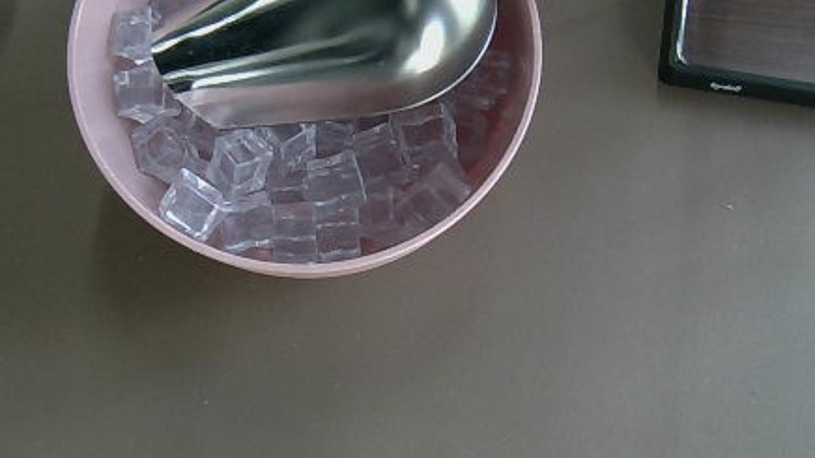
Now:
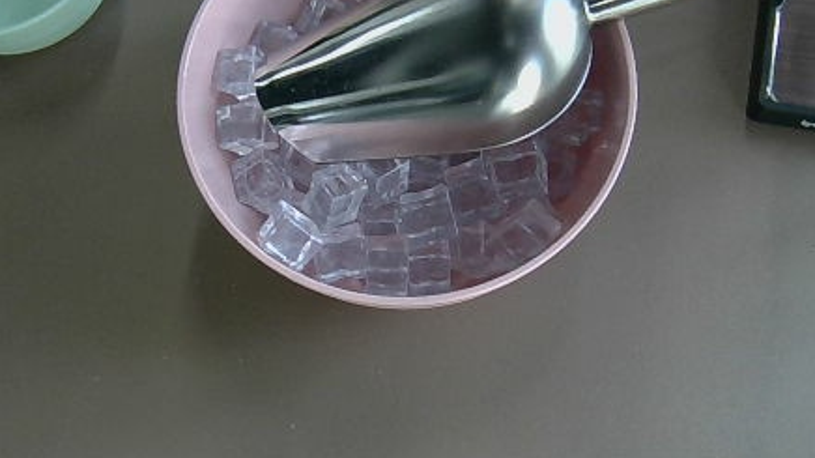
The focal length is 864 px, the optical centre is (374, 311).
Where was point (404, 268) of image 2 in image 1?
[313, 236]
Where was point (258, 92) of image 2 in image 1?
[156, 56]
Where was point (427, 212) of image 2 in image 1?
[334, 178]
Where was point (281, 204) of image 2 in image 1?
[183, 173]
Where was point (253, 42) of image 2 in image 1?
[151, 4]
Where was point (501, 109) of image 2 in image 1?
[406, 70]
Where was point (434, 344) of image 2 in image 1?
[349, 315]
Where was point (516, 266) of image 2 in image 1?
[425, 230]
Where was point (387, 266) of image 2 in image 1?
[296, 234]
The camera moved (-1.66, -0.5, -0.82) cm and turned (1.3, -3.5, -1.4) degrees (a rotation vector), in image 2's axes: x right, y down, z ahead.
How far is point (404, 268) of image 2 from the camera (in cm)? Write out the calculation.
Same point in image 1: (313, 236)
Lens distortion: small
Without the rotation = (313, 236) rotated by (-1.3, 3.5, 1.4) degrees = (368, 255)
Parallax in x = 368 − 404 = -36 px
Pixels from centre = 368 − 374 = -6 px
Depth = (focal length × move right − pixels from centre × move ahead) / parallax = (864 × (-1.66) − (-6) × (-0.82)) / (-36) = (-1434.24 − 4.92) / (-36) = -1439.16 / (-36) = 40.0 cm
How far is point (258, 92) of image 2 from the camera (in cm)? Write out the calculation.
Same point in image 1: (156, 56)
Lens distortion: small
Without the rotation = (156, 56) rotated by (-1.3, 3.5, 1.4) degrees = (218, 76)
Parallax in x = 218 − 258 = -40 px
Pixels from centre = 218 − 374 = -156 px
Depth = (focal length × move right − pixels from centre × move ahead) / parallax = (864 × (-1.66) − (-156) × (-0.82)) / (-40) = (-1434.24 − 127.92) / (-40) = -1562.16 / (-40) = 39.1 cm
